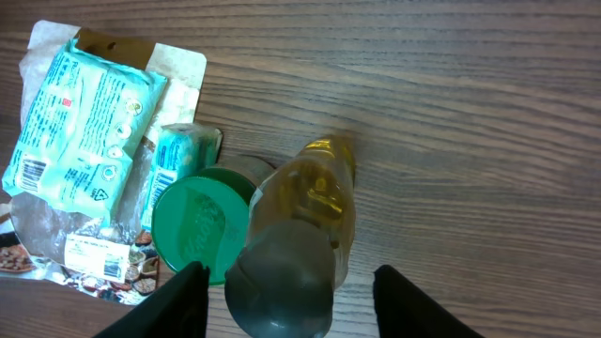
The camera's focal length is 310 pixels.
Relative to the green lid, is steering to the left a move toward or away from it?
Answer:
toward
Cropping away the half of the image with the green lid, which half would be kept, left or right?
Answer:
right
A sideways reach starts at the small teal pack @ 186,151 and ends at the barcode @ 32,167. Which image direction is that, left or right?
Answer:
left
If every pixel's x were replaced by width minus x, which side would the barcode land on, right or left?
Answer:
right
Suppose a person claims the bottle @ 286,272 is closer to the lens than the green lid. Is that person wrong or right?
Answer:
right
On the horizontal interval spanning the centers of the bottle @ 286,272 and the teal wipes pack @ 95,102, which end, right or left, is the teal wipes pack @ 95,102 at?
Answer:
left
